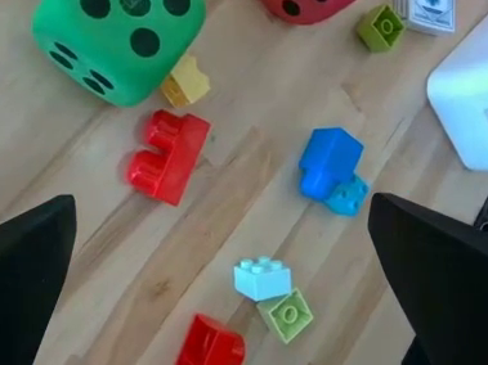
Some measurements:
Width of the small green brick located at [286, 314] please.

~37 mm

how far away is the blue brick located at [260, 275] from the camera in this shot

~309 mm

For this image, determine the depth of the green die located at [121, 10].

~226 mm

